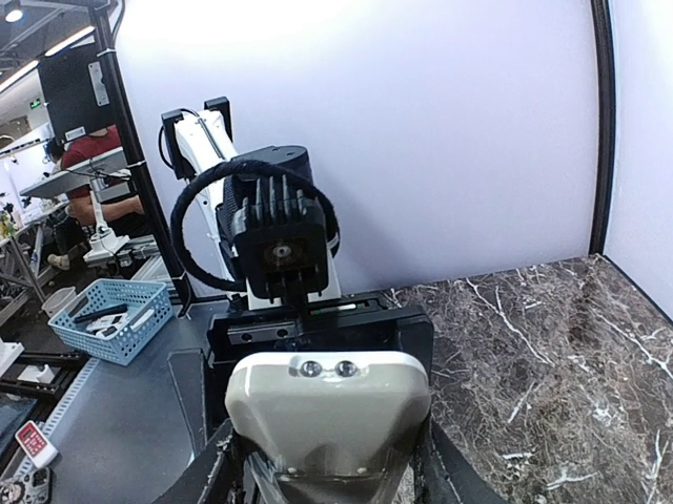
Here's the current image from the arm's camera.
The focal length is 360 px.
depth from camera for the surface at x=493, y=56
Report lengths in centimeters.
56.6
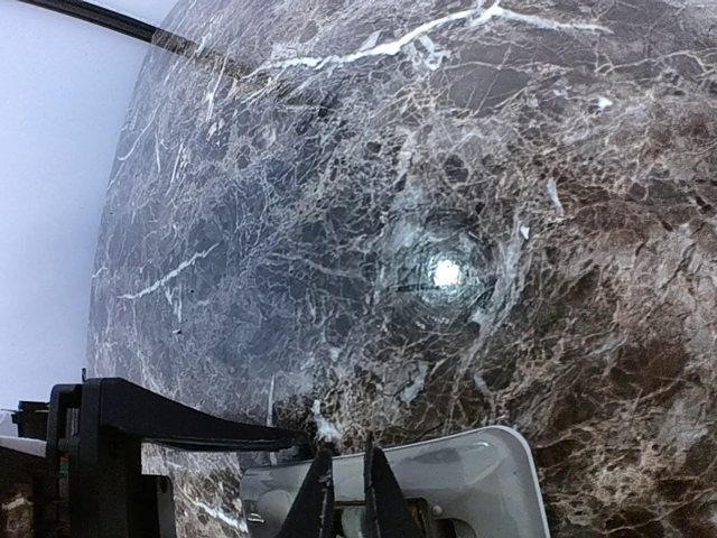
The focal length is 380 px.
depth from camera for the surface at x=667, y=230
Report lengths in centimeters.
7.1
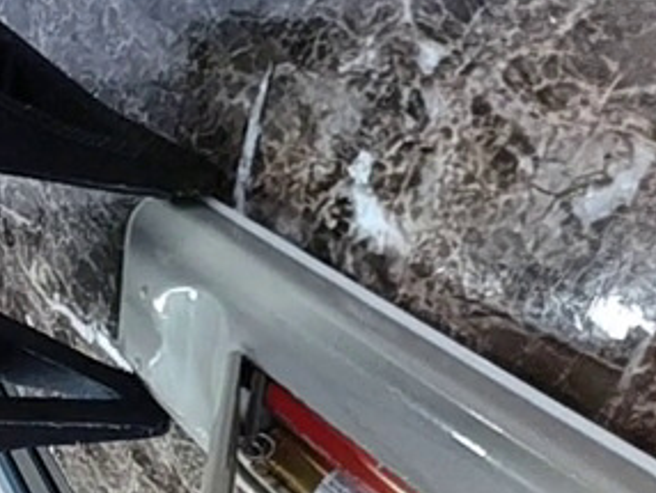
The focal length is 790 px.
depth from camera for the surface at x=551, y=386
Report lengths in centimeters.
11.4
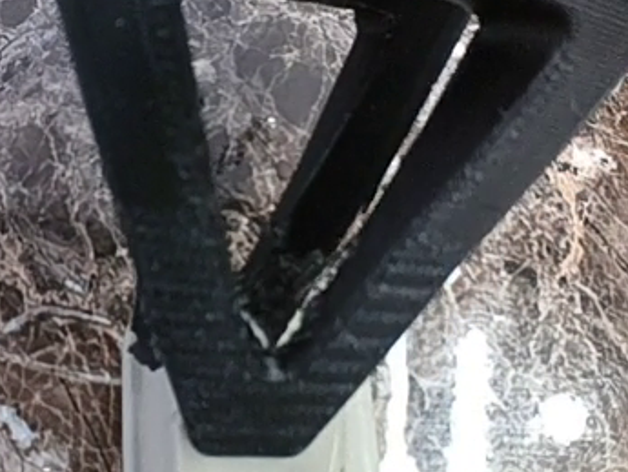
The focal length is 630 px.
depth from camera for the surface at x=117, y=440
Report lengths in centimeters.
12.4
